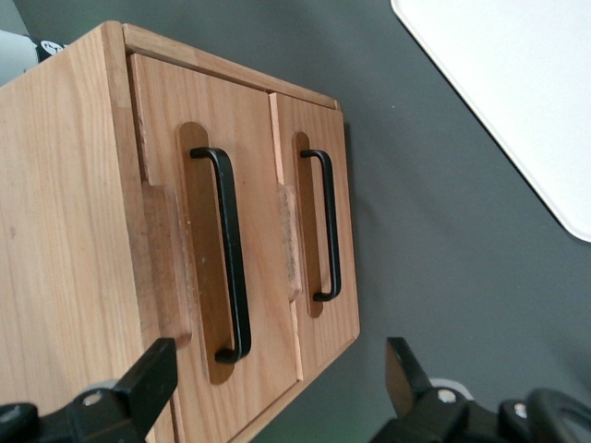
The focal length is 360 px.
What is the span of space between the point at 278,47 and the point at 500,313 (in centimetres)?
47.8

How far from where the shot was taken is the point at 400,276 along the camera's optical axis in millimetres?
486

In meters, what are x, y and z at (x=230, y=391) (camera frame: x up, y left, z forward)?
(-0.144, 0.059, 0.300)

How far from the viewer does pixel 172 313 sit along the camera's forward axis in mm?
257

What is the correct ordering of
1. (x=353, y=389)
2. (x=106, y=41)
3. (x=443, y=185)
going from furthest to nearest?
(x=353, y=389) → (x=443, y=185) → (x=106, y=41)

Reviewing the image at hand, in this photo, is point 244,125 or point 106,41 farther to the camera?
point 244,125

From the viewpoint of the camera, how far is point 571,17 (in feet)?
1.147

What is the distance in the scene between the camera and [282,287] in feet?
1.207

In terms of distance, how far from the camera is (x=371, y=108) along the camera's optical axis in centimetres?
47.4

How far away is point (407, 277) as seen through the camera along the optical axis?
1.574 ft

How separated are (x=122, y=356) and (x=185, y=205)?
117mm

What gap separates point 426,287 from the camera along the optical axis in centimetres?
46.8

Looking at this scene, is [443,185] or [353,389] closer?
[443,185]

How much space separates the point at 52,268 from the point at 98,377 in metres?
0.098

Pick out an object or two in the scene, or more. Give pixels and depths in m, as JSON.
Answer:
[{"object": "black bar handle", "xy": [230, 252], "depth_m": 0.265}]

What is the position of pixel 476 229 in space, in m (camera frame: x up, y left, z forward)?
(-0.009, -0.212, 0.424)

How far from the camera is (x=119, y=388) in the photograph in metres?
0.106

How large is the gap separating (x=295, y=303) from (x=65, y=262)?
0.215 meters
